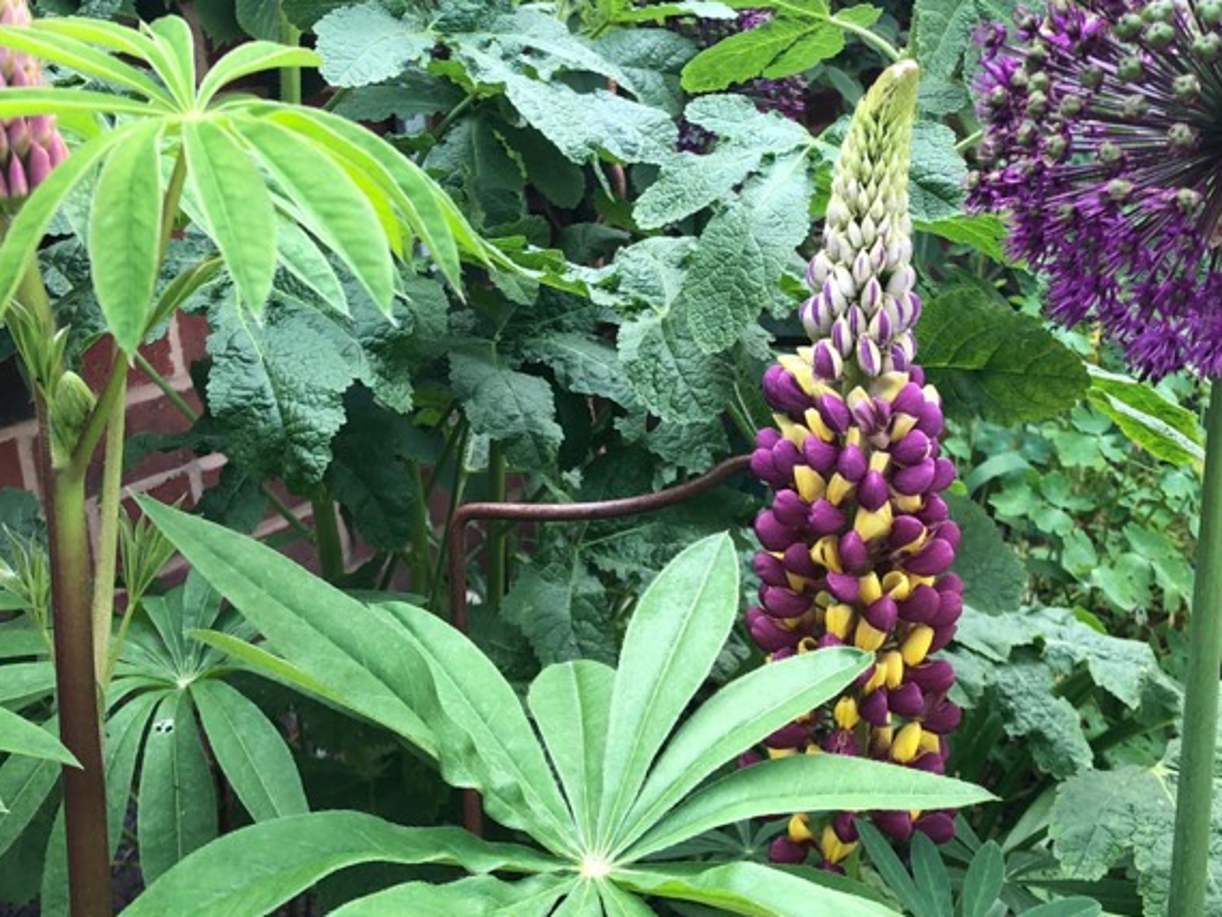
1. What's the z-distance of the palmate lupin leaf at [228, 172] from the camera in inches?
approximately 26.8 inches
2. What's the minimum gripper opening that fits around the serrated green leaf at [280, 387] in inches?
approximately 3.2 inches
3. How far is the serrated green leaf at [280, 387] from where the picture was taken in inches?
approximately 39.4 inches
